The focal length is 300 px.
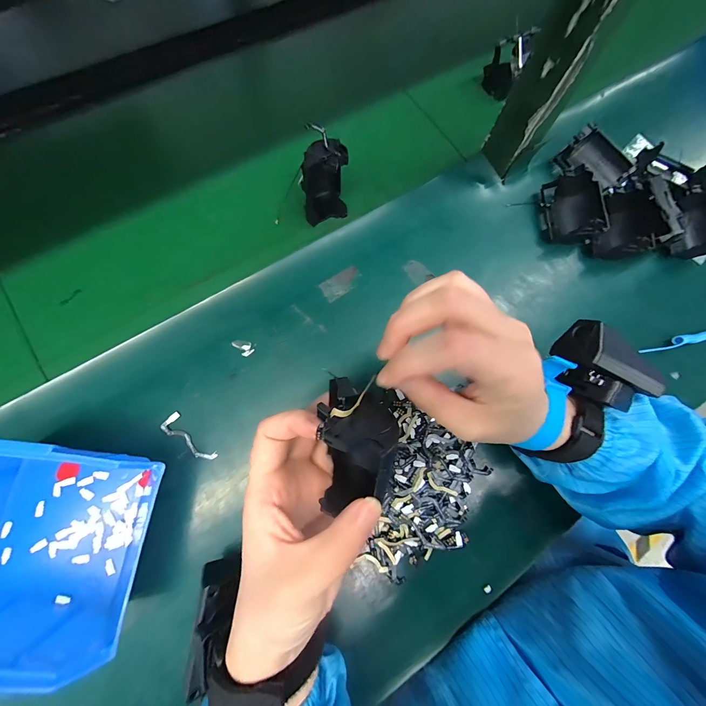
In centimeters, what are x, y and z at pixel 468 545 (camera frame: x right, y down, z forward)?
(10.0, 16.7, 26.1)

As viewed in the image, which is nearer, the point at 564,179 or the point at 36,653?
the point at 36,653

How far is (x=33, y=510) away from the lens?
0.772 ft

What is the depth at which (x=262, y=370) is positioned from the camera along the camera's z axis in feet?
0.919

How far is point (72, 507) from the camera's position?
23.7 centimetres

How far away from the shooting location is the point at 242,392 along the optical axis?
273mm

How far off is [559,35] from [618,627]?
426mm

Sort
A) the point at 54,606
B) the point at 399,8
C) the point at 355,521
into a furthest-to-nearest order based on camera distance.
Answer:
the point at 399,8 > the point at 54,606 > the point at 355,521

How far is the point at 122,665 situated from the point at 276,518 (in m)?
0.196

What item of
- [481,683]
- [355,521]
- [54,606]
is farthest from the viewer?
[54,606]

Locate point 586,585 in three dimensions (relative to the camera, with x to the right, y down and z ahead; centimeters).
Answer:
(16.8, 16.7, 21.6)

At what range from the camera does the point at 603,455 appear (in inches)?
8.06

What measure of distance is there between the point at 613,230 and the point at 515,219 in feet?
0.337

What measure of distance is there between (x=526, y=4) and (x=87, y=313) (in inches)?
23.23

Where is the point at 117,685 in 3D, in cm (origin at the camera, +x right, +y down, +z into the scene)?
(-16.9, 23.9, 21.7)

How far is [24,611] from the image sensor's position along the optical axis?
22.0 centimetres

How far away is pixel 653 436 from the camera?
208 mm

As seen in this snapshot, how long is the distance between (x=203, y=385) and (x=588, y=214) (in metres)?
0.436

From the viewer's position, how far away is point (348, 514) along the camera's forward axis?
15.6cm

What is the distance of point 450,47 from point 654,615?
2.200 feet

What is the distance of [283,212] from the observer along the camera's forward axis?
319 mm

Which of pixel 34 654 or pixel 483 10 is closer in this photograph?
pixel 34 654

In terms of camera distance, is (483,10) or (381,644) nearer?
(381,644)
